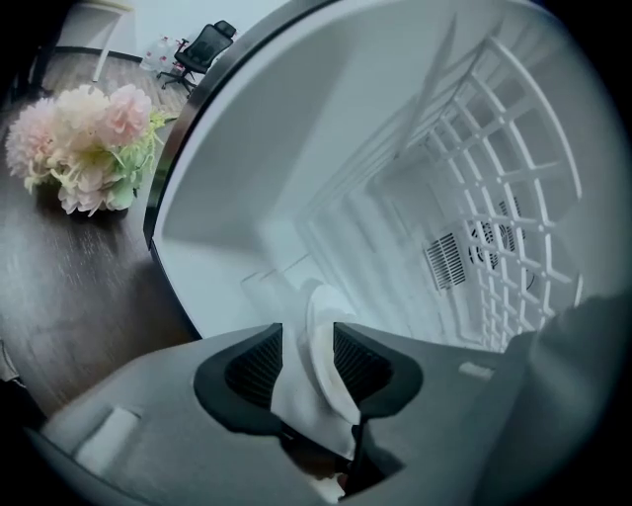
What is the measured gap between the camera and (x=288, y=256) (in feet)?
0.552

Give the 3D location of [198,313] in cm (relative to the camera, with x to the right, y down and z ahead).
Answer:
(-6.9, 3.7, 7.3)

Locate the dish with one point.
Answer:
(319, 308)

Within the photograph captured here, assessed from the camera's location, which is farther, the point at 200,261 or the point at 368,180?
the point at 368,180

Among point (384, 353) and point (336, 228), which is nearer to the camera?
point (384, 353)

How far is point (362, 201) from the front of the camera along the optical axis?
212mm

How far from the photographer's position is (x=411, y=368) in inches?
1.83

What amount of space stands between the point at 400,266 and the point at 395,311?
8.6 cm

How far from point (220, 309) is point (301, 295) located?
0.287ft

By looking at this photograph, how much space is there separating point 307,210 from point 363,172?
87 mm

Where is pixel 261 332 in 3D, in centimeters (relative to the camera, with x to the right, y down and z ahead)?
(-3.6, 5.5, 9.2)

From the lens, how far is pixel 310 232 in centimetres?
23.9

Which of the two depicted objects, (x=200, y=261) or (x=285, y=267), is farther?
(x=285, y=267)

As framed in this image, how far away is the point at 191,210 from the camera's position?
2.47 inches

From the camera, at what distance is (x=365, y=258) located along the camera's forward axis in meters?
0.231

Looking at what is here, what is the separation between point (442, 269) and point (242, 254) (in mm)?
276

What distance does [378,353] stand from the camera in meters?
0.062

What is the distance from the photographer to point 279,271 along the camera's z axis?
145 mm
